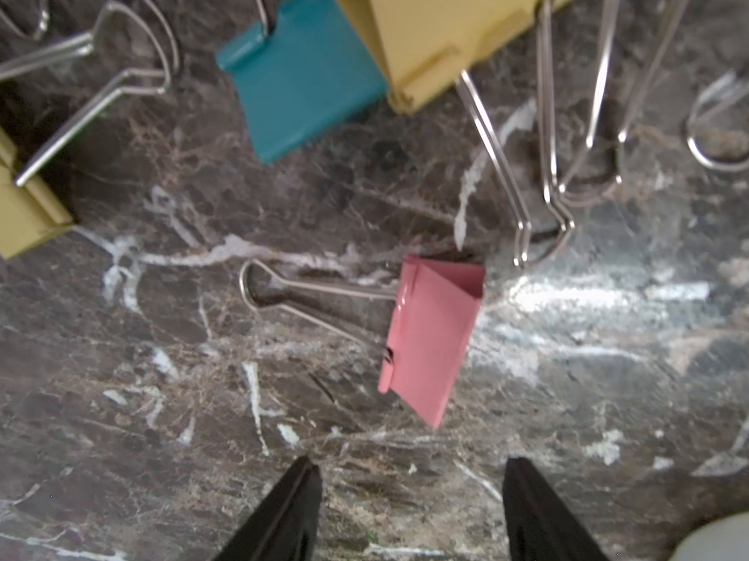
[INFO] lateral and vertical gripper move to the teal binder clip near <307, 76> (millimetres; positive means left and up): +23, +91
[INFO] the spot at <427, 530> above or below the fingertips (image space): below
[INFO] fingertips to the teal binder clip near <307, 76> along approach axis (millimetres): 24
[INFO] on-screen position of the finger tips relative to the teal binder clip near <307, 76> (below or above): below
